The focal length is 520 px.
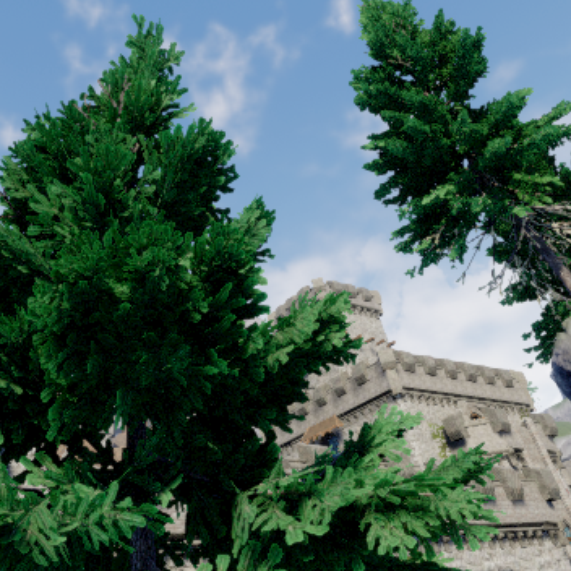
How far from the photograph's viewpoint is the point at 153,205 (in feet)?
17.3

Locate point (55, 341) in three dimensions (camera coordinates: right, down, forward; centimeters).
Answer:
(-151, 35, 326)

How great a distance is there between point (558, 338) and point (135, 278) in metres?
9.67

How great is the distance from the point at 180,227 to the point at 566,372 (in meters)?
7.97

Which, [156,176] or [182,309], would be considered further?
[156,176]

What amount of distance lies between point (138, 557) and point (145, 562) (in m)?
0.06

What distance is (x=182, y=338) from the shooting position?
3348mm

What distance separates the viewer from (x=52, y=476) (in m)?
3.35

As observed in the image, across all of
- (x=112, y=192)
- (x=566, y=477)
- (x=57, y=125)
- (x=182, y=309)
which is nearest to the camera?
(x=182, y=309)

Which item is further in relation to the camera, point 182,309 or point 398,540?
point 182,309

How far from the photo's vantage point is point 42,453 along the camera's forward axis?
3.46 meters

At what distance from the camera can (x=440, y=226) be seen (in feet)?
43.5

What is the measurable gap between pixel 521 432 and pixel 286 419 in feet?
173

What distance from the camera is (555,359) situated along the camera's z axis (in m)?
10.8

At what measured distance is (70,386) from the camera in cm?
359

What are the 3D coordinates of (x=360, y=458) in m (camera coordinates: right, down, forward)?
(0.59, 1.44, 4.90)

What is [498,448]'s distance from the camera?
4898cm

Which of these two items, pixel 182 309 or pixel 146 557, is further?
pixel 146 557

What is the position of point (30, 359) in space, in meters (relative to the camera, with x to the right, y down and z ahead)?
(-1.86, 0.52, 3.60)

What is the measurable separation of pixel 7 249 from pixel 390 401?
4882 cm

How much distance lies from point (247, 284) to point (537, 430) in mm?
55610

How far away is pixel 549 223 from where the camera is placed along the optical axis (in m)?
13.5

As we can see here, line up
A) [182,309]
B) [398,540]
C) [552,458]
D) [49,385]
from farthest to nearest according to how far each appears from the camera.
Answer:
[552,458], [49,385], [182,309], [398,540]
